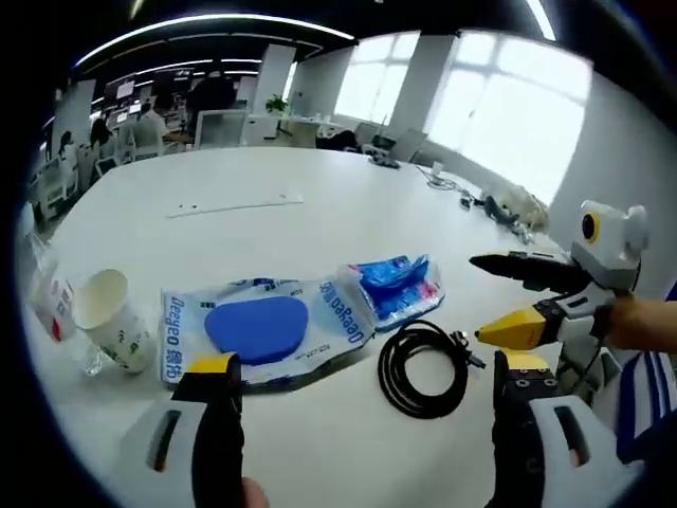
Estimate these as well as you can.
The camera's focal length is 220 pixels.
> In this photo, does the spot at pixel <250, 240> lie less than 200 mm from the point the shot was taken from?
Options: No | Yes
No
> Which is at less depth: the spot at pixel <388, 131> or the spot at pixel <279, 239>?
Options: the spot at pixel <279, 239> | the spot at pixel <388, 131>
the spot at pixel <279, 239>
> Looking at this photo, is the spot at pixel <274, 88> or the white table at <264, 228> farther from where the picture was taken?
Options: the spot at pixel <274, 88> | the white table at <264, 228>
the spot at pixel <274, 88>
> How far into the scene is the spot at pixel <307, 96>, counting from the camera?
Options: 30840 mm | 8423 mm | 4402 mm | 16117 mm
4402 mm
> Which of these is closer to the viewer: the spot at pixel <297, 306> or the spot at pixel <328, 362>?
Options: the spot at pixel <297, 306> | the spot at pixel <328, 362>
the spot at pixel <328, 362>
